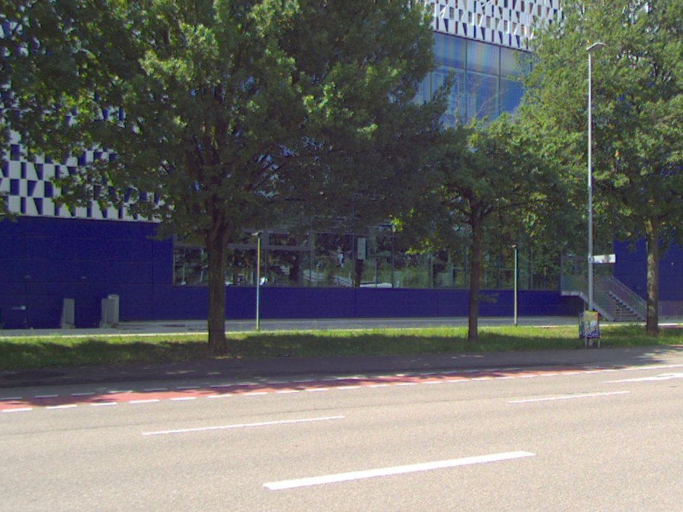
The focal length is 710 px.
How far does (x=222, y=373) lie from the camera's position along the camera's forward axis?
16595 millimetres

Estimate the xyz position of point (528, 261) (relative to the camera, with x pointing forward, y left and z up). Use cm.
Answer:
(5833, -1553, -40)

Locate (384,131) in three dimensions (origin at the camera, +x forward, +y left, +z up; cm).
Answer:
(2043, -124, 342)

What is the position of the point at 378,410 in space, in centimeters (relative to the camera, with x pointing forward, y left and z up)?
(1032, -54, -218)

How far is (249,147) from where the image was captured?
1899 centimetres

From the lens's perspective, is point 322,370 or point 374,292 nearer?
point 322,370

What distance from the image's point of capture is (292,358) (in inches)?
768

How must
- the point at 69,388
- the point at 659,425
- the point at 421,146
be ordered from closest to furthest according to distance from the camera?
the point at 659,425, the point at 69,388, the point at 421,146

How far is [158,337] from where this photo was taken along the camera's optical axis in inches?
988

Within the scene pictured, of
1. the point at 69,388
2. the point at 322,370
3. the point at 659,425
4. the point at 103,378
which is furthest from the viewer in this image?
the point at 322,370

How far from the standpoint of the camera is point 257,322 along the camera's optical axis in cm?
3227

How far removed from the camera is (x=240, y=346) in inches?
873

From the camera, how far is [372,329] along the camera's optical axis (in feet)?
95.1

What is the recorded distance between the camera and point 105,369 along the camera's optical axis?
17.1 metres

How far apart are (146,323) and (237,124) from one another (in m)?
12.1

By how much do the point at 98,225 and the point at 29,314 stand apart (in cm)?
508

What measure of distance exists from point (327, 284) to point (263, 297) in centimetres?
381

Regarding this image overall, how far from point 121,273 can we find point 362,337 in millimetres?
14529

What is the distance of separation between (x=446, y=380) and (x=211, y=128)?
41.8 ft

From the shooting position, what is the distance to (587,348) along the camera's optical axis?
22608 mm

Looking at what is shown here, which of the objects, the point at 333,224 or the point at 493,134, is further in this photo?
the point at 493,134

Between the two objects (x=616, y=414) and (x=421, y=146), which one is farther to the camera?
(x=421, y=146)

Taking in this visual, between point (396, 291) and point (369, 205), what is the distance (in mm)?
19540
